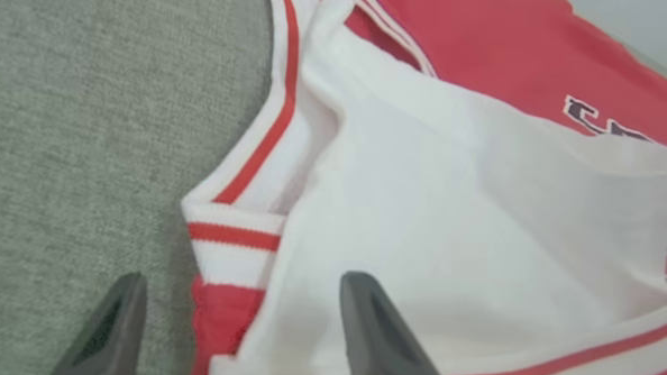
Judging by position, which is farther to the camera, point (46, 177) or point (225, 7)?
point (225, 7)

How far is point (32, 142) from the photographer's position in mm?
116

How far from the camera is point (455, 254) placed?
0.482ft

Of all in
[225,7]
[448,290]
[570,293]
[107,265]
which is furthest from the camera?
[225,7]

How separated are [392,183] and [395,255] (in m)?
0.02

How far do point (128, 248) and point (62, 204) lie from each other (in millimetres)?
17

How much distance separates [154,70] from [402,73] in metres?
0.08

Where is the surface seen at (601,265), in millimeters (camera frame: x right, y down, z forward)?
(77, 23, 168)

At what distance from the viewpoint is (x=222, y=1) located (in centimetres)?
18.4

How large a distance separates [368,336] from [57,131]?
0.284 ft

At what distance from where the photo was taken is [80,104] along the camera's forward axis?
0.13 metres

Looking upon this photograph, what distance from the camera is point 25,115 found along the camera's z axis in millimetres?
119

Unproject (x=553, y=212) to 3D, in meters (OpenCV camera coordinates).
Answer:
(0.063, 0.008, 0.169)

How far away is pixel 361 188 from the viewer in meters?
0.14

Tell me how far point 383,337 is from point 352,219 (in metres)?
0.05

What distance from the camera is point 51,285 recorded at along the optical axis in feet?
0.33

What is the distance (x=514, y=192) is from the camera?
17.0 cm

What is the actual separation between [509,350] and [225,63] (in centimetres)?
11.3

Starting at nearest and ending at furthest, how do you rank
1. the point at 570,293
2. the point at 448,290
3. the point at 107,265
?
1. the point at 107,265
2. the point at 448,290
3. the point at 570,293

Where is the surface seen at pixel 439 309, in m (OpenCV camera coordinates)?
(0.026, 0.030, 0.135)

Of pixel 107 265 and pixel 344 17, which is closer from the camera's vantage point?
pixel 107 265

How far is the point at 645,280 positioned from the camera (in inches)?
6.72
